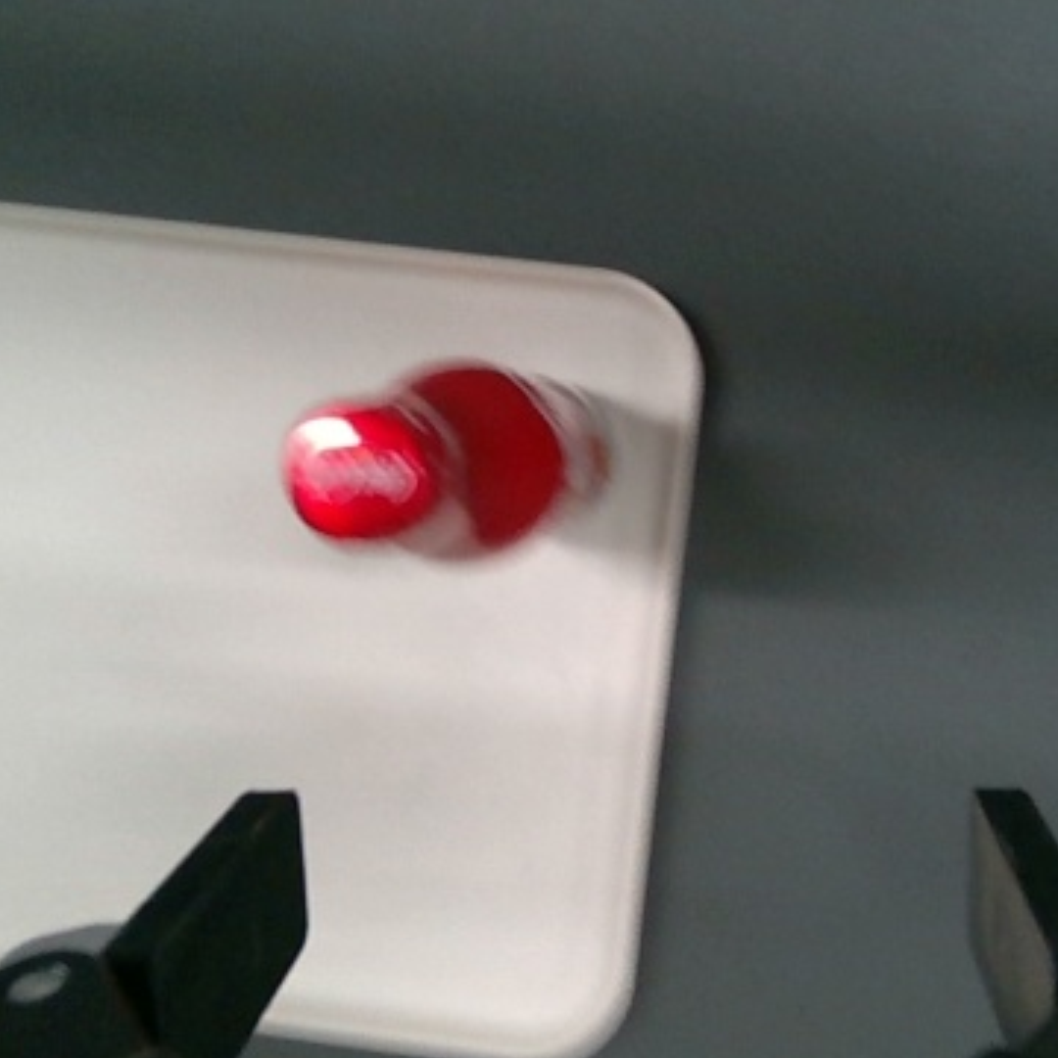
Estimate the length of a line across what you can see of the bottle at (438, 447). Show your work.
True span ≈ 4.2 cm
Endpoints: (413, 376), (477, 553)
Apparent span = √((477 - 413)² + (553 - 376)²) = 188 px
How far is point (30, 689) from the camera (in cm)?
39.2
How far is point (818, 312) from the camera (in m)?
0.392
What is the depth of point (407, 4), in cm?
39.8
